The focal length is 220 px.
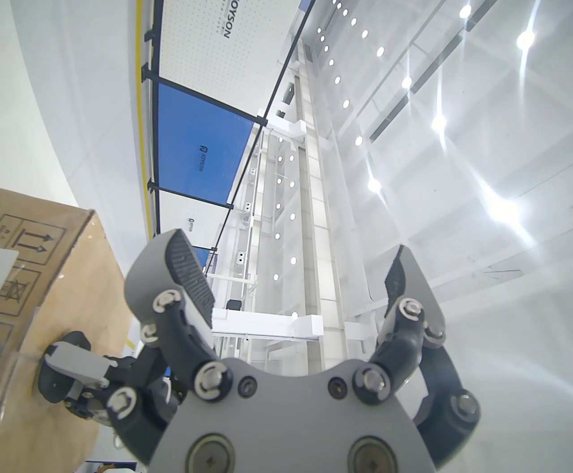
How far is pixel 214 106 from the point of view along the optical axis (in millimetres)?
2057

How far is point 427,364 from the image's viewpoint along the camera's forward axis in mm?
74

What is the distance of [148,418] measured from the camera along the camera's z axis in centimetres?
6.0

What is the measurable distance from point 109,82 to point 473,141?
4.906 m

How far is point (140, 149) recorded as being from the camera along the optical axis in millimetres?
2238

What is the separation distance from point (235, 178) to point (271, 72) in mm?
1297

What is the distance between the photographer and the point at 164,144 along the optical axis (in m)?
2.388

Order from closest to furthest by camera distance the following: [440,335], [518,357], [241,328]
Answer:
[440,335] → [518,357] → [241,328]

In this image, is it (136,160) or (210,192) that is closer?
(136,160)

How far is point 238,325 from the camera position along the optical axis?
5.685m

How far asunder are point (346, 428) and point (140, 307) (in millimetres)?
75

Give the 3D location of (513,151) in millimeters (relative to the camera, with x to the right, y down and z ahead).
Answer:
(3321, -1278, 2953)

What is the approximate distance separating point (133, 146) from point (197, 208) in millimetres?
1267

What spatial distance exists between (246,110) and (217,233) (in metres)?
2.230

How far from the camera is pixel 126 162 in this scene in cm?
202.8

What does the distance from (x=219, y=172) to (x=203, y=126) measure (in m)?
0.596

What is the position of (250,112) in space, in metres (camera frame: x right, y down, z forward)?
(-0.418, -1.244, 2.109)

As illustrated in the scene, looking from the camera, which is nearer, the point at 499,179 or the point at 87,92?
the point at 87,92

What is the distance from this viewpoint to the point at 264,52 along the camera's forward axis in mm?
1719

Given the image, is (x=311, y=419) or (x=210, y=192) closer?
(x=311, y=419)

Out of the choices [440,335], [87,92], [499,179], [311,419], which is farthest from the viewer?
[499,179]

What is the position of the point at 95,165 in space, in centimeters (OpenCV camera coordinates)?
(-150.6, -53.7, 154.6)

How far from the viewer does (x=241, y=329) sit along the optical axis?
5.650m
